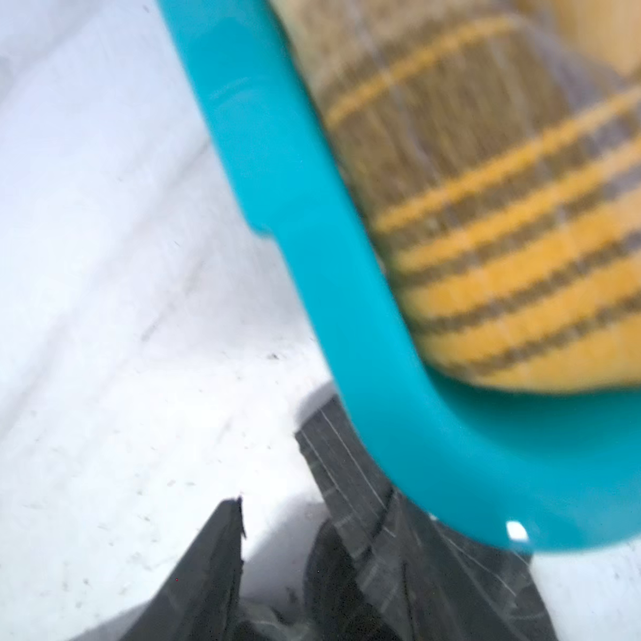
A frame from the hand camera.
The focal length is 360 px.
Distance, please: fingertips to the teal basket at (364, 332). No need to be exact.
0.06 meters
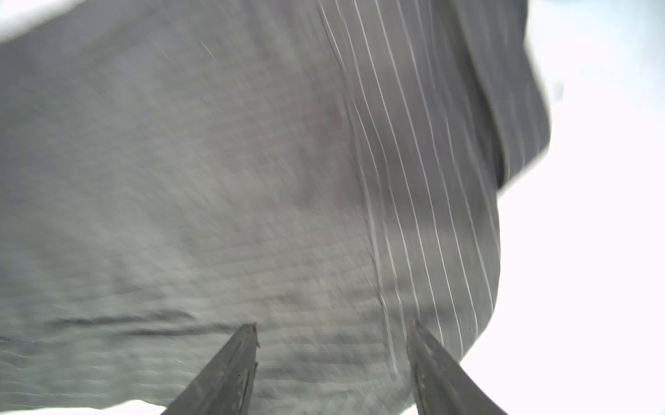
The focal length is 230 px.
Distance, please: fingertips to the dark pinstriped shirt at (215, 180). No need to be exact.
0.17 meters
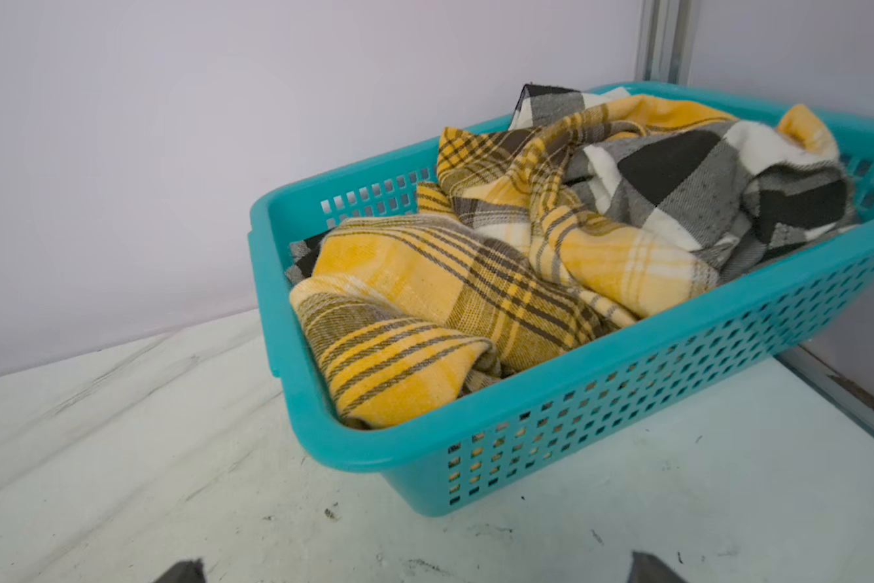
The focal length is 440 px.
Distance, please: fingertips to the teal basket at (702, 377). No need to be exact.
0.23 meters
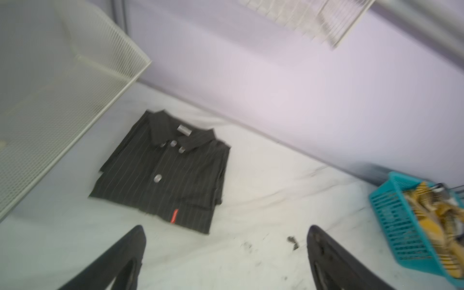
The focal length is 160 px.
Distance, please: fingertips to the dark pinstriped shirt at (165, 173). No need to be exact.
0.26 meters
